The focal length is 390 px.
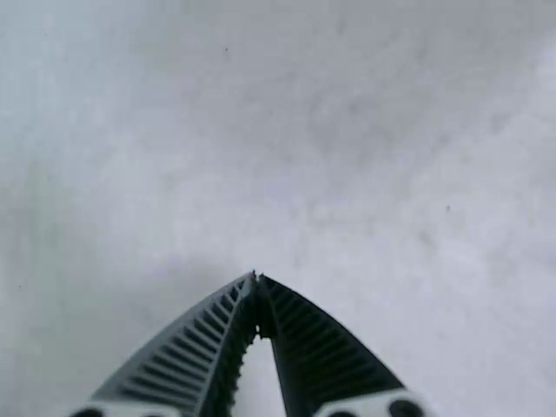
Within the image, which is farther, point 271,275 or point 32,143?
point 32,143

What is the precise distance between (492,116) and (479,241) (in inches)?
2.12

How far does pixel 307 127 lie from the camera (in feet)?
0.56

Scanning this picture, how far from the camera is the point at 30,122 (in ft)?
0.60

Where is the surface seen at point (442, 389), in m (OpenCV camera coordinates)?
(0.057, 0.063, 0.137)

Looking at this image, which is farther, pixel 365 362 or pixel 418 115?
pixel 418 115

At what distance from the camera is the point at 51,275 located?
6.31 inches

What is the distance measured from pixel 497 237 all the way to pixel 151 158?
144 millimetres

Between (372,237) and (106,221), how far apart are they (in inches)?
4.32

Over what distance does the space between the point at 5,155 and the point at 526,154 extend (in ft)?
0.74

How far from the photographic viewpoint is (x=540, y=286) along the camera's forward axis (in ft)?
0.47

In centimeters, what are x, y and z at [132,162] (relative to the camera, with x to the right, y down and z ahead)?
(-6.4, -2.1, 17.2)

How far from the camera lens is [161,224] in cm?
16.3

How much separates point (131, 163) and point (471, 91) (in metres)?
0.15

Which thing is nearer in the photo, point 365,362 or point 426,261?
point 365,362

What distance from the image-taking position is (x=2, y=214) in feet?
0.56

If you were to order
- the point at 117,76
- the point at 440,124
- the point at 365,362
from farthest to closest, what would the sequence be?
the point at 117,76 > the point at 440,124 > the point at 365,362

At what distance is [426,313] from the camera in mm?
144

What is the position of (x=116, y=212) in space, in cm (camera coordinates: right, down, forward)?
(-6.8, 0.1, 16.6)

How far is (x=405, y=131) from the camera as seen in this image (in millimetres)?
164

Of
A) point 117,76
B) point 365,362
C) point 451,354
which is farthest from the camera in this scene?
point 117,76

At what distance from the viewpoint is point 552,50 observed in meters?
0.17

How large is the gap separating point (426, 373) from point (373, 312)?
1.07 inches
